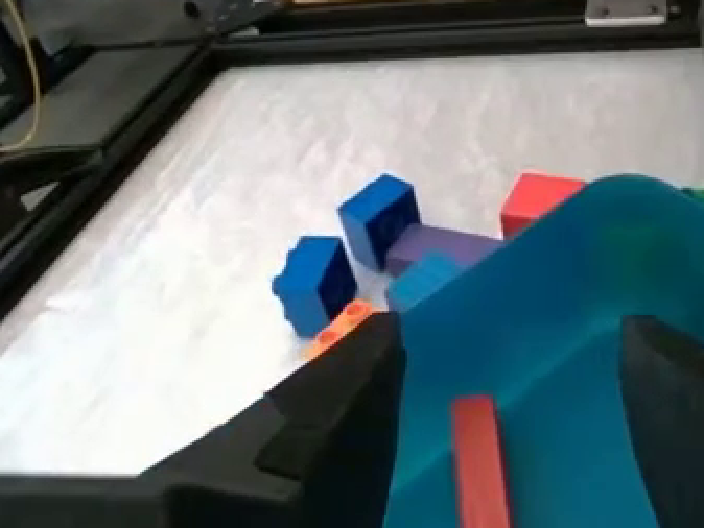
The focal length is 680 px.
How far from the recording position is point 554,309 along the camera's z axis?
0.25 m

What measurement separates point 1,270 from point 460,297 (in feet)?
0.87

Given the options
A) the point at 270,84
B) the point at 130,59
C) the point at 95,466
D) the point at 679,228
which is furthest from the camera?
the point at 130,59

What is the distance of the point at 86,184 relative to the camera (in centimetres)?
42.3

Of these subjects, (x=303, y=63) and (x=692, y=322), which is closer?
(x=692, y=322)

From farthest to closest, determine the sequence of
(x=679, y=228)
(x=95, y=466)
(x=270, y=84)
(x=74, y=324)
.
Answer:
(x=270, y=84), (x=74, y=324), (x=95, y=466), (x=679, y=228)

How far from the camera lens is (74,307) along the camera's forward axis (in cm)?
35.8

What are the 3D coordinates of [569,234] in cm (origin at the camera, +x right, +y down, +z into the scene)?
(7.8, -1.1, 23.5)

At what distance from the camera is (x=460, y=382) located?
0.24 m

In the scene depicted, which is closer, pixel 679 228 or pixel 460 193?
pixel 679 228

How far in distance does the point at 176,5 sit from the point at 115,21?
30.2 cm

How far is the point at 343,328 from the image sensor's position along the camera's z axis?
0.894ft

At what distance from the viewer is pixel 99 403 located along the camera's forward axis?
0.31 m

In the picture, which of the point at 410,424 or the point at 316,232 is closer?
the point at 410,424

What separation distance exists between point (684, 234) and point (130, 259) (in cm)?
27.9

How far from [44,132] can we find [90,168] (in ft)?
8.24

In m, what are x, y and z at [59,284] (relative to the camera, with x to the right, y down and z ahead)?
(-0.152, 0.010, 0.375)

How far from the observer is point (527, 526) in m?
0.21

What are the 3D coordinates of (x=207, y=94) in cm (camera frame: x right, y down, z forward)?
(-10.4, -12.5, 50.5)

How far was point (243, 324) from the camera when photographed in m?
0.32

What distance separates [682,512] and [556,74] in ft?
1.25

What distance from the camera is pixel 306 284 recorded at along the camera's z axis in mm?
284

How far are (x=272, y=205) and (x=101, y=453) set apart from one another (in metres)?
0.16
